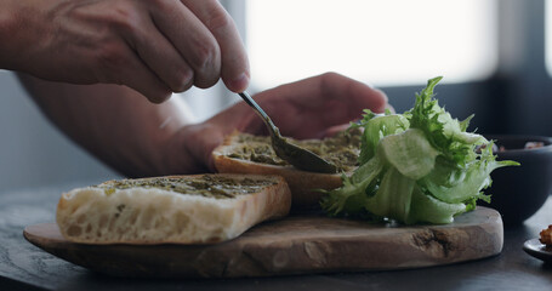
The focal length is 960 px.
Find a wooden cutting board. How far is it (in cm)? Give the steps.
Location: (294, 247)
Edge pixels: (28, 240), (501, 240)
Apparent span = 501 - 28 = 473 px
Actual span: about 27.6 cm
Distance from the camera = focal length * actual span / apparent span = 960 * 27.6 / 473 = 56.0 cm
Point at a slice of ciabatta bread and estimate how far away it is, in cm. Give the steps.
Location: (172, 209)
Edge pixels: (56, 218), (289, 199)
Apparent span = sqrt((289 - 56)^2 + (218 - 199)^2) = 234 px
Actual span: about 13.5 cm
Distance from the camera = focal length * actual span / apparent span = 960 * 13.5 / 234 = 55.4 cm
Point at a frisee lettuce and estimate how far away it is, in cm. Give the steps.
Location: (416, 166)
Edge pixels: (324, 195), (491, 142)
Apparent span = sqrt((491 - 324)^2 + (195 - 142)^2) = 175 px
Actual span: about 10.8 cm
Distance from the camera = focal length * actual span / apparent span = 960 * 10.8 / 175 = 59.2 cm
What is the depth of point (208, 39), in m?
0.607
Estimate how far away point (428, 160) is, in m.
0.574
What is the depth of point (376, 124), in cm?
62.1
